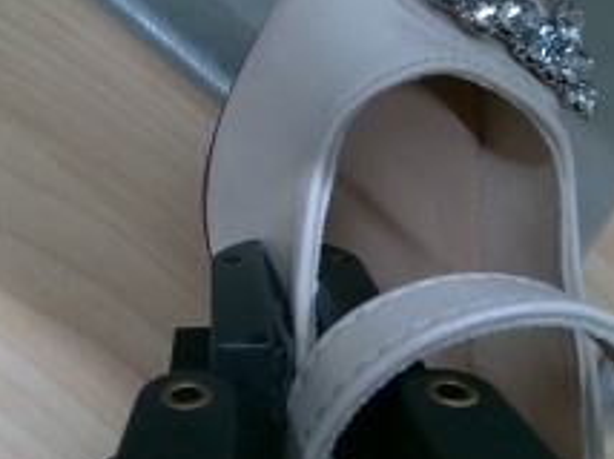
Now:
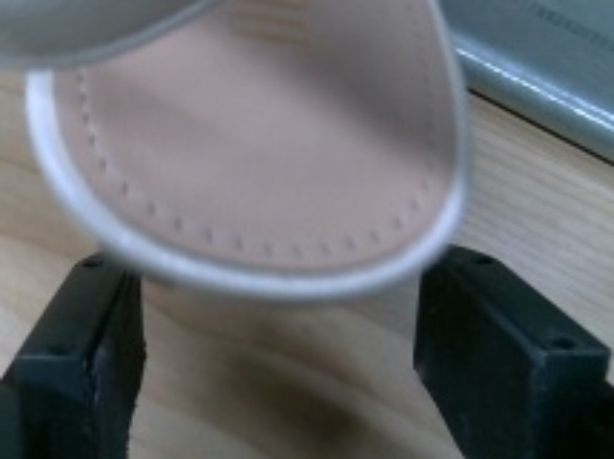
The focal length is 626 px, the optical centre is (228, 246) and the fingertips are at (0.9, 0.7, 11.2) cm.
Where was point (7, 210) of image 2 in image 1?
[52, 297]
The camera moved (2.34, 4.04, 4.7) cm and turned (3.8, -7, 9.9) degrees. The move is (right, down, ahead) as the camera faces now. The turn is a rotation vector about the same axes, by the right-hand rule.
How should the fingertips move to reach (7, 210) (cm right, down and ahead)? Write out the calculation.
Match in image 1: (52, 297)
Lens distortion: small
Corrected for the turn = (52, 297) rotated by (-3.8, 7, -9.9) degrees = (145, 360)
Shift in y = 360 − 210 = 150 px
Pixels from centre = 360 − 246 = 114 px
Depth = (focal length × move down − pixels from centre × move ahead) / shift = (626 × 4.04 − 114 × 4.7) / 150 = (2529.04 − 535.8) / 150 = 1993.24 / 150 = 13.3 cm
Right of the camera = (x − centre x) × depth / focal length = (7 − 228) × 13.3 / 626 = -4.7 cm
Down from the camera = (y − centre y) × depth / focal length = (210 − 246) × 13.3 / 626 = -0.8 cm
Offset = (right, down, depth) − fingertips = (-4.7, -0.8, 13.3) − (0.9, 0.7, 11.2) = (-5.6, -1.5, 2.1) cm
Between the fingers? no
